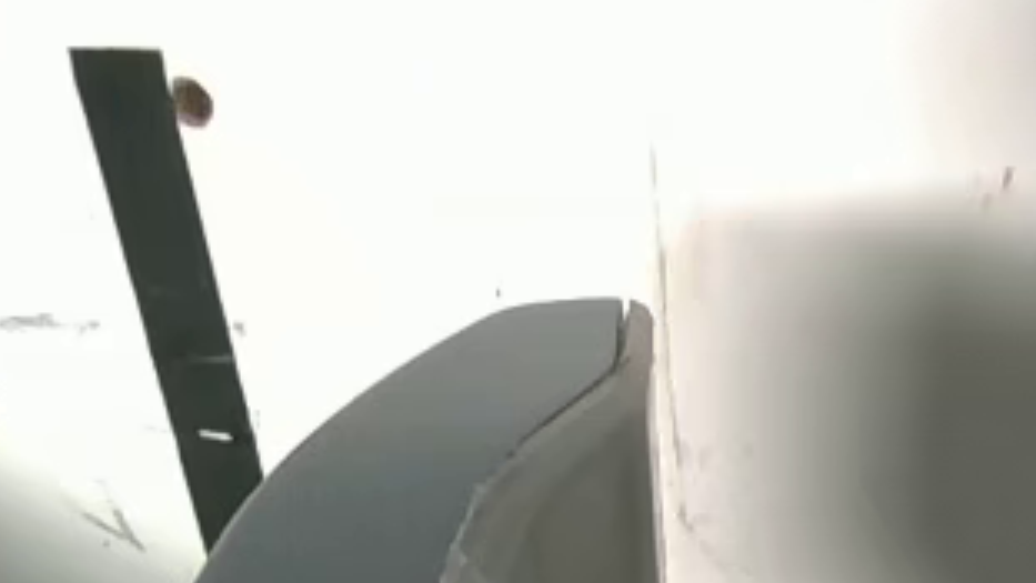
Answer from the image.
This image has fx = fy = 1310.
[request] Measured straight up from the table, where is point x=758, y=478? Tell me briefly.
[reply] It's 0.0 cm up.
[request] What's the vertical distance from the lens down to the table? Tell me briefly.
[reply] It's 20.6 cm up.
